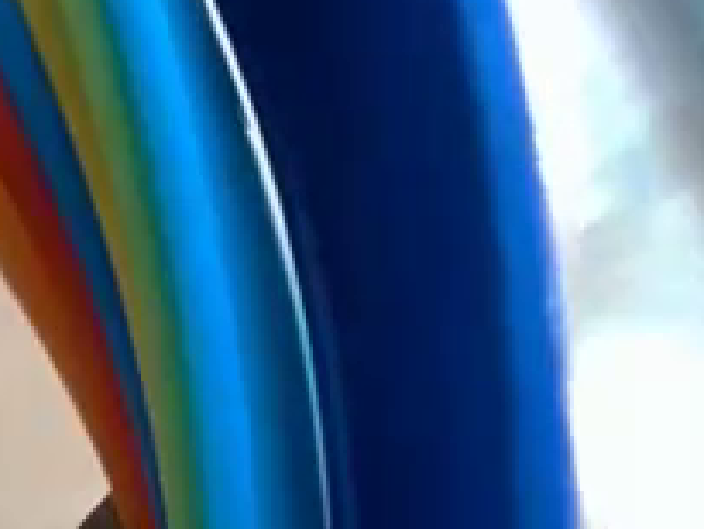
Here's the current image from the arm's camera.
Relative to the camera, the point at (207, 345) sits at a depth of 6.2cm.
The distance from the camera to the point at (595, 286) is 31.7cm.
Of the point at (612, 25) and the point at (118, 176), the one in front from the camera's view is the point at (118, 176).
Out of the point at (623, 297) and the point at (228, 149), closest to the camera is the point at (228, 149).
